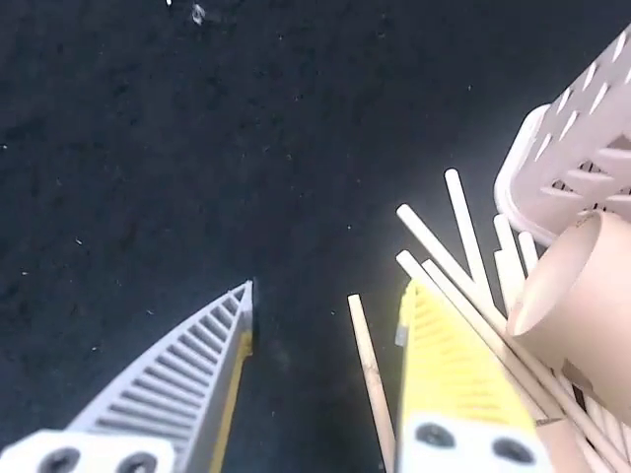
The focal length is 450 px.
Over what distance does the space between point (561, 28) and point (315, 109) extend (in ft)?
0.514

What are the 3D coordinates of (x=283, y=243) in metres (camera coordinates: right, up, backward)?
(-0.009, -0.006, -0.193)

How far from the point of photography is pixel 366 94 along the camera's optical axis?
0.743 feet

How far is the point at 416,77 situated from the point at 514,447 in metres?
0.197

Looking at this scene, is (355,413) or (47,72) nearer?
(355,413)

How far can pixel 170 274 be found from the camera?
0.183 m

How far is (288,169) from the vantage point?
0.676ft

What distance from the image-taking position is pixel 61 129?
0.664 ft

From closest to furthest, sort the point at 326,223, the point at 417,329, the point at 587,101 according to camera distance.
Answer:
the point at 417,329, the point at 587,101, the point at 326,223

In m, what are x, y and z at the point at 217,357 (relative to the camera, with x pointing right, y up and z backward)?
(-0.020, -0.029, -0.102)

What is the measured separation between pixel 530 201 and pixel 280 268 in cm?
11.3

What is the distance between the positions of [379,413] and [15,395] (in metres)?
0.133

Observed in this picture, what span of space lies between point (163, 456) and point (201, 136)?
161 millimetres

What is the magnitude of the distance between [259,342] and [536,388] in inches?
4.23

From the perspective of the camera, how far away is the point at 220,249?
189mm

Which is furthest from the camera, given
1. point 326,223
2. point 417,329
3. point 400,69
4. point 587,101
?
point 400,69

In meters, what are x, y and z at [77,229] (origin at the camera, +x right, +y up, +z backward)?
(-0.094, 0.001, -0.187)

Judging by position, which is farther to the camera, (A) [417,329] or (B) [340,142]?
(B) [340,142]

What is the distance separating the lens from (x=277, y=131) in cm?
21.3

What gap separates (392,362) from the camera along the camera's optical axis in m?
0.179

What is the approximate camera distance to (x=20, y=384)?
0.536 feet

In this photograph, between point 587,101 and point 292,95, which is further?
point 292,95

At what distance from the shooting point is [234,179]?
202 millimetres
